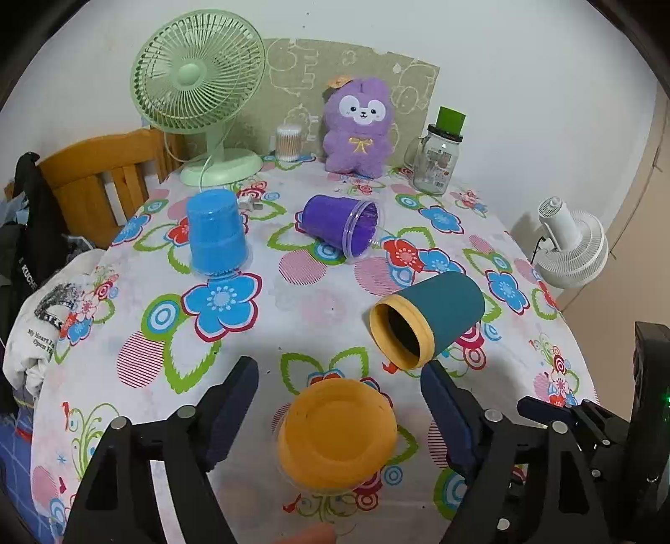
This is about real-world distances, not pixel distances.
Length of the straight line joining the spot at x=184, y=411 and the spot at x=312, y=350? 15.5 cm.
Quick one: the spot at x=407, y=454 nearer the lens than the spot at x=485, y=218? Yes.
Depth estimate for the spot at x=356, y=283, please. 28.3 cm.
